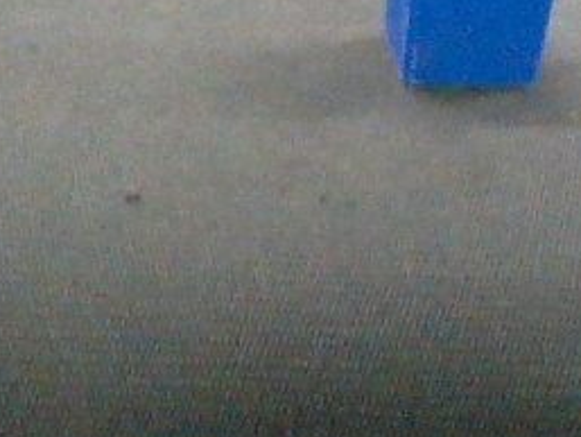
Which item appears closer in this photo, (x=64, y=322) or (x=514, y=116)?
(x=64, y=322)

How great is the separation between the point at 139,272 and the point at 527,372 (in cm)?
9.4

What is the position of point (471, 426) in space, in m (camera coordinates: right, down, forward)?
(0.041, 0.048, 0.206)

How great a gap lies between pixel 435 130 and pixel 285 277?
0.085 m

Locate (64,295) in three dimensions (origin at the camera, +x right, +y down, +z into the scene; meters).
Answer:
(-0.053, 0.018, 0.216)

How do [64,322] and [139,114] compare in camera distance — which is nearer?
[64,322]

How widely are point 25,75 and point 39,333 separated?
0.400 feet

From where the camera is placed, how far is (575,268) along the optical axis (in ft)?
0.736

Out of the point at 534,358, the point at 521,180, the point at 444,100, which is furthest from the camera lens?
the point at 444,100

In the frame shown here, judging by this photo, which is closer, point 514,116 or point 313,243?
point 313,243

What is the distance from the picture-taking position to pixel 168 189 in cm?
24.4

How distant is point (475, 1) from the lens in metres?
0.288

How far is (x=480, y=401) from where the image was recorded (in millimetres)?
205

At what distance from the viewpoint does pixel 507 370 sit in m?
0.207

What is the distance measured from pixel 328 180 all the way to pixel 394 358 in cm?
6.2

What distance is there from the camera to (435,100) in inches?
11.65

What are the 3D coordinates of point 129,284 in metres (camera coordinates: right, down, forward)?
(-0.038, 0.016, 0.217)

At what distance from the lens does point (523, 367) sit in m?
0.207

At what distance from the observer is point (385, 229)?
23.2 centimetres

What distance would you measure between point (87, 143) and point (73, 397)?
83 mm

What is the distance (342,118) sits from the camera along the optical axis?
0.282 m

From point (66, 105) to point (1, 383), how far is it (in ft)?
0.348

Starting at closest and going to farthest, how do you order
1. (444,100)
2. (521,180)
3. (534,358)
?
(534,358) < (521,180) < (444,100)
